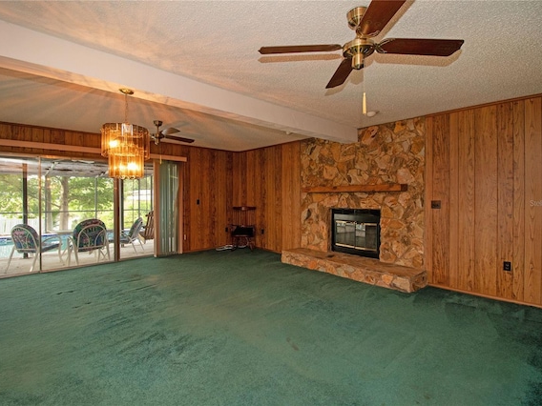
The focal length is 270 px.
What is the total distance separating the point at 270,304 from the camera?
339 centimetres

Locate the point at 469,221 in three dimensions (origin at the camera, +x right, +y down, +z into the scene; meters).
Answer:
(2.75, 0.26, 3.92)

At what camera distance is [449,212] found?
4.07 metres

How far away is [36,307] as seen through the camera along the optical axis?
3191 mm

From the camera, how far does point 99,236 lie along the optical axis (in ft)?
17.4

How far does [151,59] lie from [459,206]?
429 centimetres

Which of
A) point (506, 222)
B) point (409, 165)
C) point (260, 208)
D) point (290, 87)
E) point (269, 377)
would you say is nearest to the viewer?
point (269, 377)

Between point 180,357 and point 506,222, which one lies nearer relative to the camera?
point 180,357

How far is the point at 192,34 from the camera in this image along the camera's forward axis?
80.0 inches

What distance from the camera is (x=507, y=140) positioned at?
3.62 meters

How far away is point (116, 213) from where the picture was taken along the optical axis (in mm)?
5415

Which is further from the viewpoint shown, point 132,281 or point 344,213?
point 344,213

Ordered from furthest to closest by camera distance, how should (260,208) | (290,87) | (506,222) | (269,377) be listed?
(260,208), (506,222), (290,87), (269,377)

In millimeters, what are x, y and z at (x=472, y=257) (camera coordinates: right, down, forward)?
(2778, 759, 3888)

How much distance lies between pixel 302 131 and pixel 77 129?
159 inches

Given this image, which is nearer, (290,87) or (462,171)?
(290,87)

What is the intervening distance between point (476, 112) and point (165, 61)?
3993 mm

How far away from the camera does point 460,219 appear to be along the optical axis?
3.99 meters

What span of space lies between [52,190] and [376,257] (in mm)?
6458

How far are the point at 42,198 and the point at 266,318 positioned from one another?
463cm

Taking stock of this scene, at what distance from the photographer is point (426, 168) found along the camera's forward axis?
4257 mm

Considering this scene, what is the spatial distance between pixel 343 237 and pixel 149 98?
409 cm

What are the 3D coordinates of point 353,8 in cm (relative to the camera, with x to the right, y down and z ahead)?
(53, -126, 178)
